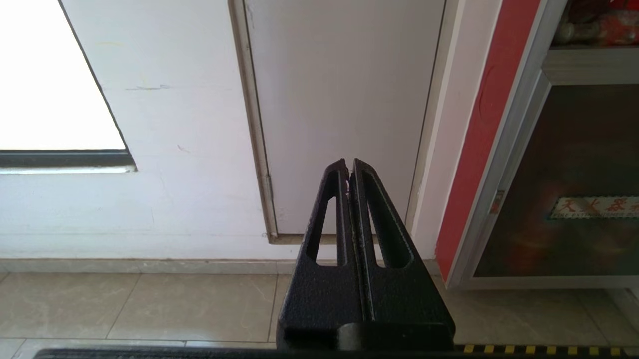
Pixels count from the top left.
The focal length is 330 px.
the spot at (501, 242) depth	40.5 inches
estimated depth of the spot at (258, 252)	54.8 inches
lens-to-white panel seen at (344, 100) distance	38.8 inches
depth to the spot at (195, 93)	37.6 inches
